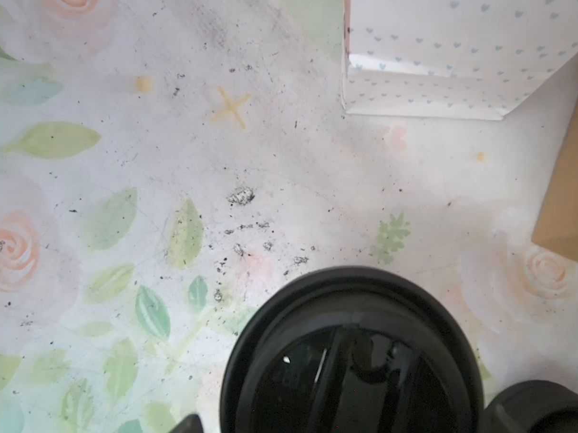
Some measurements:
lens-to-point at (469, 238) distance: 20 cm
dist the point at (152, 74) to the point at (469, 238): 25 cm
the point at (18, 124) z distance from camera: 27 cm
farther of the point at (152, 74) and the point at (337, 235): the point at (152, 74)
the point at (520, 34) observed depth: 13 cm
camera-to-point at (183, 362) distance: 23 cm
